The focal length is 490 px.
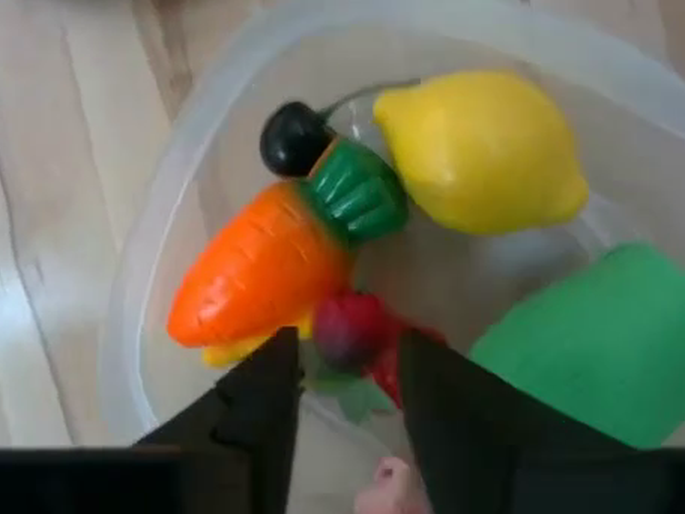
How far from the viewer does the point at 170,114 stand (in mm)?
197

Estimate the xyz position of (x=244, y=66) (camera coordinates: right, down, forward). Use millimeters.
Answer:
(-39, -76, 192)

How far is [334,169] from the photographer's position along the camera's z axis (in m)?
0.150

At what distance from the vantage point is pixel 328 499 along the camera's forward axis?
0.193 metres

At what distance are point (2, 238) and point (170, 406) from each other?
115mm

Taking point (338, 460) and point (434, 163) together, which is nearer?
point (434, 163)

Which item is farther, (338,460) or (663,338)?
(338,460)

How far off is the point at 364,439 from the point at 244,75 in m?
0.151

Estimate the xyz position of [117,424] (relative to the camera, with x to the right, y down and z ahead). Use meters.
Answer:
(-0.101, 0.076, 0.210)

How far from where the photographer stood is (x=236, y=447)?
0.184ft

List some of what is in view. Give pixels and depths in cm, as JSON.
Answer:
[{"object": "orange carrot", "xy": [256, 274], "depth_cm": 14.9}, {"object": "dark brown ball", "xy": [293, 136], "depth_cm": 16.0}, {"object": "yellow lemon", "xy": [479, 146], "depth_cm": 13.5}]

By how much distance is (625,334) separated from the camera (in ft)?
0.460

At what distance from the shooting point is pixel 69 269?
0.210 meters

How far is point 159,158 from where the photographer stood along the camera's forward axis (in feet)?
0.653

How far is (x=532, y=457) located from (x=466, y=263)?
13.8 cm

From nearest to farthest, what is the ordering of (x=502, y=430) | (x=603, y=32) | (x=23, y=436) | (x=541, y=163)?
1. (x=502, y=430)
2. (x=541, y=163)
3. (x=603, y=32)
4. (x=23, y=436)

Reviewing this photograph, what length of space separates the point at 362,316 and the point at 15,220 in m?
0.177

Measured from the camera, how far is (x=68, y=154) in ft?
0.679
